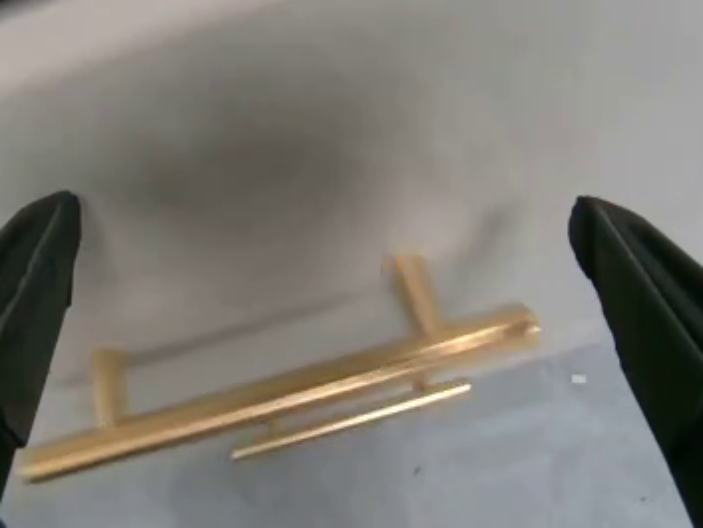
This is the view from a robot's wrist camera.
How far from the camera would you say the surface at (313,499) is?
0.608 meters

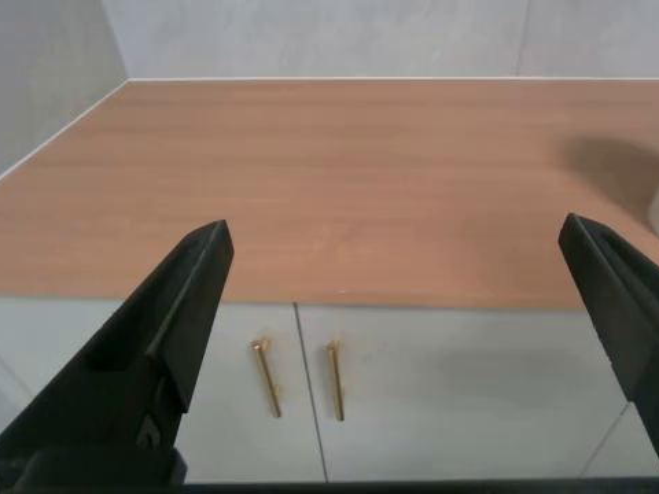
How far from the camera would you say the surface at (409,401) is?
0.582 meters

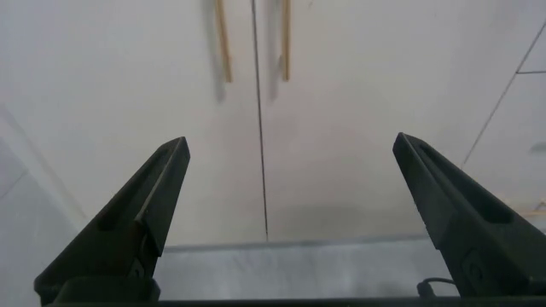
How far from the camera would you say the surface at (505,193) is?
0.667 meters

